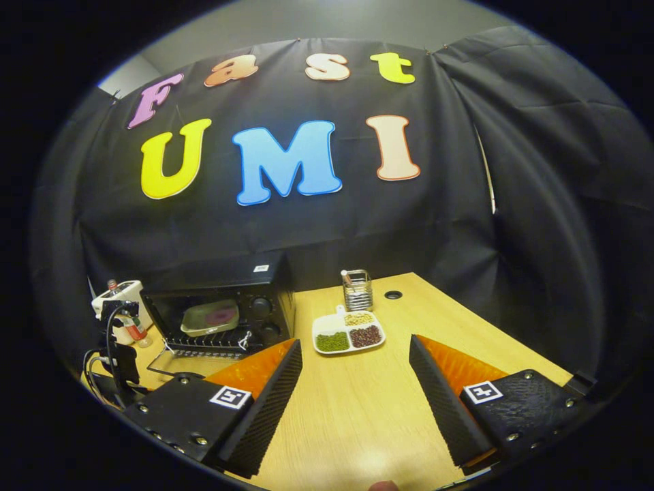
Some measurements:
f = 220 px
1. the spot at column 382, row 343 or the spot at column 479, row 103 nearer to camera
spot at column 382, row 343
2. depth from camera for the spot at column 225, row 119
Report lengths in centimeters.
58.0
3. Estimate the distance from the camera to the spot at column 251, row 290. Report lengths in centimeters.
36.9
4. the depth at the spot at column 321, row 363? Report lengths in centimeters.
36.0
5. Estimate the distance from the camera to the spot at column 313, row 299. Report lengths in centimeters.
64.6
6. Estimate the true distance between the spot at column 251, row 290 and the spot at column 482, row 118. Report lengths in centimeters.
101.6
